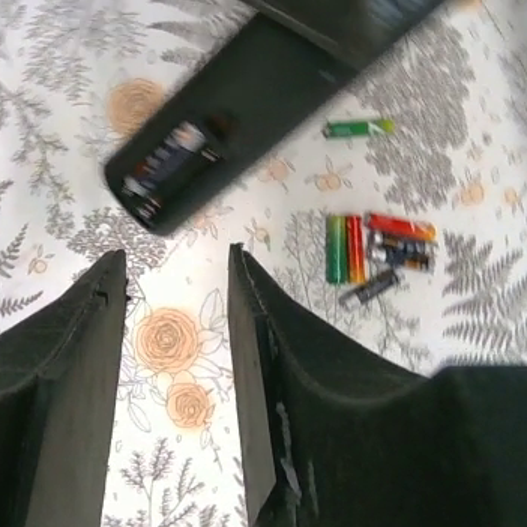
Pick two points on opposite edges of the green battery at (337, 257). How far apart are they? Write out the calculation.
Physical size ≈ 4.2 cm
Opposite edges: (337, 215), (337, 283)
Size in pixels = 283 − 215 = 68 px
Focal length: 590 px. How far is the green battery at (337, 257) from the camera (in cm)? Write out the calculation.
Distance from the camera = focal length × physical size / size in pixels = 590 × 4.2 / 68 = 36.4 cm
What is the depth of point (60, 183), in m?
0.372
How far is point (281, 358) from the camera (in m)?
0.082
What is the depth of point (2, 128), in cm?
37.3
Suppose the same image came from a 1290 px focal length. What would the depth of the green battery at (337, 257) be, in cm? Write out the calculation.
Distance from the camera = focal length × physical size / size in pixels = 1290 × 4.2 / 68 = 79.7 cm
